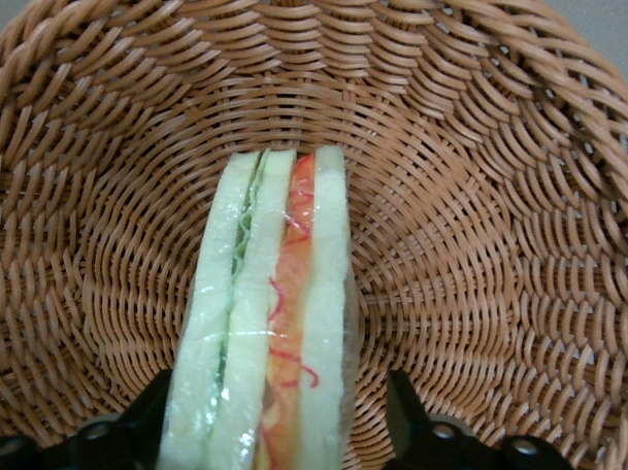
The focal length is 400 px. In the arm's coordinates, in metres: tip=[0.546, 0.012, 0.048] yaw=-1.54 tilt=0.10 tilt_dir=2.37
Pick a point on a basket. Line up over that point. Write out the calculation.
Basket: pixel (489, 133)
Spot straight below the gripper: (296, 340)
Error right in the image ~ 0.080 m
Error up in the image ~ 0.097 m
Image right, in the arm's axes = (cos(yaw), sin(yaw)) = (cos(-1.54), sin(-1.54)) = (0.031, -1.000)
Image up, in the arm's axes = (-sin(yaw), cos(yaw)) = (1.000, 0.031)
Move = error right * image right + error up * image up = 0.080 * (0.031, -1.000) + 0.097 * (1.000, 0.031) = (0.099, -0.077) m
Goal = tip + move = (0.546, 0.012) + (0.099, -0.077) = (0.645, -0.065) m
Distance to move = sqrt(0.099**2 + (-0.077)**2) = 0.125 m
Lined up before moving (within 0.02 m)? 0.125 >= 0.02, so no
